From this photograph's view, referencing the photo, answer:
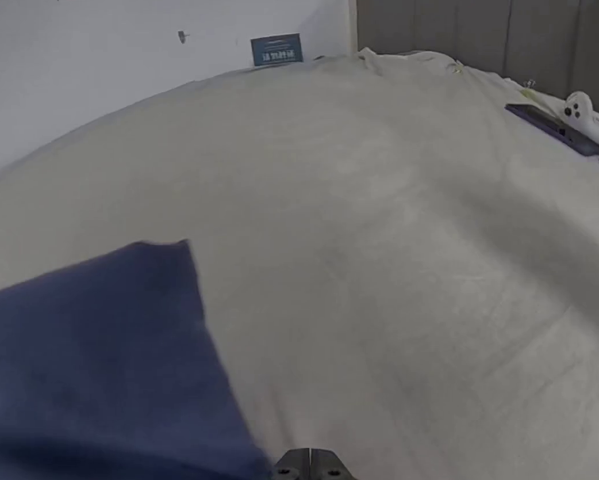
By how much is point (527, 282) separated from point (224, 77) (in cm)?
98.2

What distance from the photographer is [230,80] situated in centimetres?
81.0

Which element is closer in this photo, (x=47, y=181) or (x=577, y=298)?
(x=577, y=298)

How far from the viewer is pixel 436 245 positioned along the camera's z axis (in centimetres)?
19.6

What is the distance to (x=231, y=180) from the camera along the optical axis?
0.283 metres

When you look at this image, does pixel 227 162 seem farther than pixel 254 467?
Yes

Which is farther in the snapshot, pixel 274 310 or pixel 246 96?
pixel 246 96

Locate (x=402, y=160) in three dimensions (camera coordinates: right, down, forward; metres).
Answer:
(0.094, -0.077, 0.293)

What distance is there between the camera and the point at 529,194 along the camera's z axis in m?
0.242

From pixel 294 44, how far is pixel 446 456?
126.3 cm

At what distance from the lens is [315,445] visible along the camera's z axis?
0.355 feet

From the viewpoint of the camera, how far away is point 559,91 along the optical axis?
45.6 centimetres

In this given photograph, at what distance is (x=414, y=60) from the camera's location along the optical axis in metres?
0.729

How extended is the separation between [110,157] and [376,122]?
347 millimetres

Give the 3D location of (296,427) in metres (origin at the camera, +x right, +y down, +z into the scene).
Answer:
(-0.001, 0.074, 0.115)

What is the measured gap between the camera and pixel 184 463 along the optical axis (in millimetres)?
108

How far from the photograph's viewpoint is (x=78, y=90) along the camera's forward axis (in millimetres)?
845

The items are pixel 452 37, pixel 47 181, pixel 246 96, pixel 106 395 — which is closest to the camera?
pixel 106 395

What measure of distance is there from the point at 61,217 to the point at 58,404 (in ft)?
0.757

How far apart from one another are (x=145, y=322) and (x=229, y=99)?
51.1 cm

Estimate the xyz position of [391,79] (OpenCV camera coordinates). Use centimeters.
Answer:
(17.0, -31.7, 57.8)

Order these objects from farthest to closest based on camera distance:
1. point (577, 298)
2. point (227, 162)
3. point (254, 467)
point (227, 162) > point (577, 298) > point (254, 467)

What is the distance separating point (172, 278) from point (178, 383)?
0.231 ft
